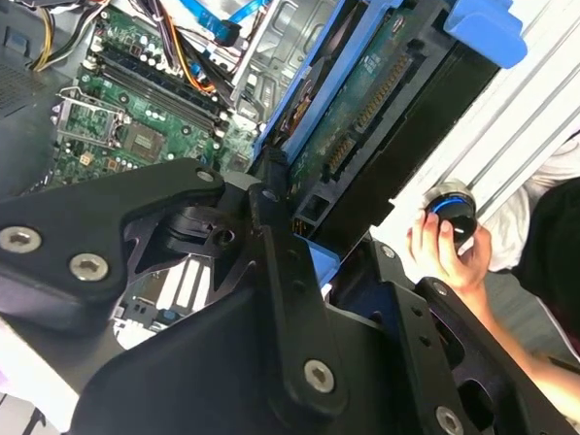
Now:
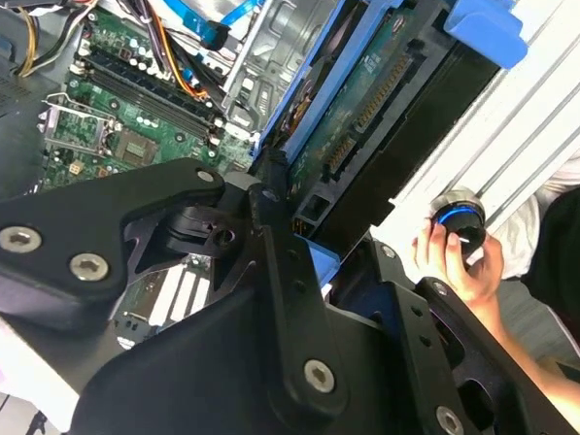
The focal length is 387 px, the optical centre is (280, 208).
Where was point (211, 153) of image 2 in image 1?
[215, 146]
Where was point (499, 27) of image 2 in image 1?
moved
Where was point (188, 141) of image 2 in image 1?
[194, 134]
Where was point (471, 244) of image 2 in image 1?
[464, 235]
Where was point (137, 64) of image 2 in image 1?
[147, 60]
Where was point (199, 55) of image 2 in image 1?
[206, 52]
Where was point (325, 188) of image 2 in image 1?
moved
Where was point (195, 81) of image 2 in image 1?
[203, 75]
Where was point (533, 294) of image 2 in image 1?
[524, 286]
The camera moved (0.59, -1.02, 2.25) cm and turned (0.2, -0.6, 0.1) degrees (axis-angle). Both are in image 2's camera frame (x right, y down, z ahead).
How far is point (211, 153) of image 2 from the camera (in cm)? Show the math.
In image 1: (215, 146)
Lens distortion: small
Without the rotation = (215, 146) rotated by (-0.2, 0.6, -0.1) degrees = (219, 148)
Shift in x = 219 - 211 = 8 px, too small to triangulate
Depth by eye ~ 42.9 cm
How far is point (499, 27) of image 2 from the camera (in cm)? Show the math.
In image 1: it moved, so can't triangulate
Depth by eye ~ 8.6 cm
